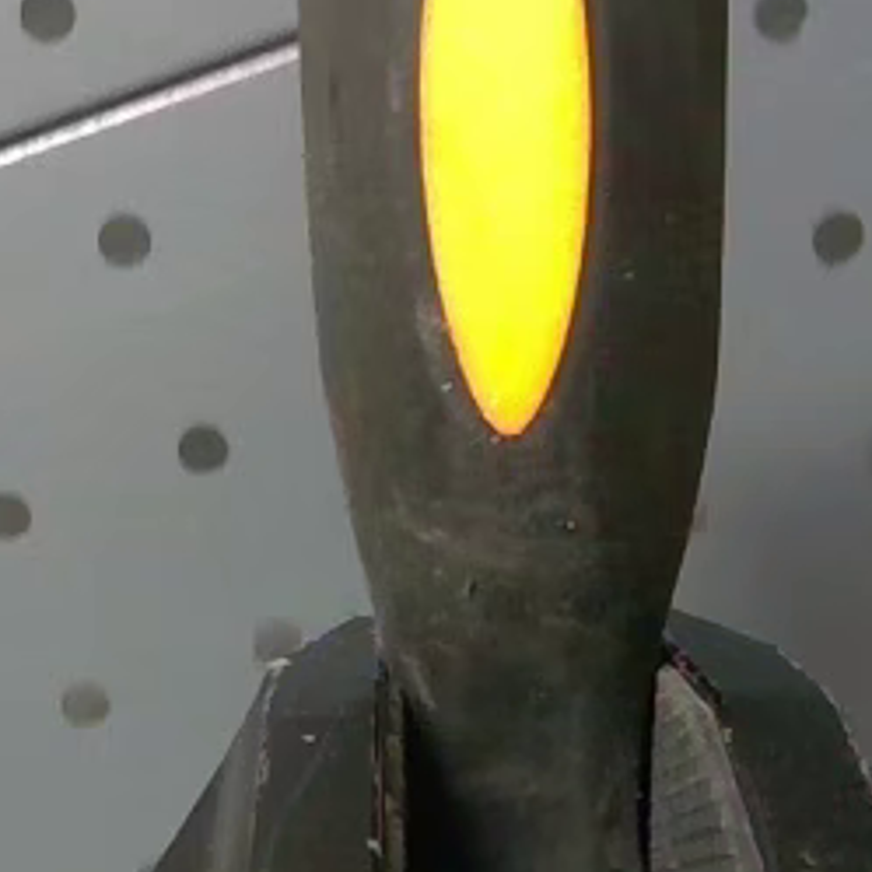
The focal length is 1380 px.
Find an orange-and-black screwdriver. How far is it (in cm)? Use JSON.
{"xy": [506, 320], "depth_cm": 7.4}
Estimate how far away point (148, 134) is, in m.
0.17
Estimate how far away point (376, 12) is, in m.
0.07
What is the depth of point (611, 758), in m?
0.08
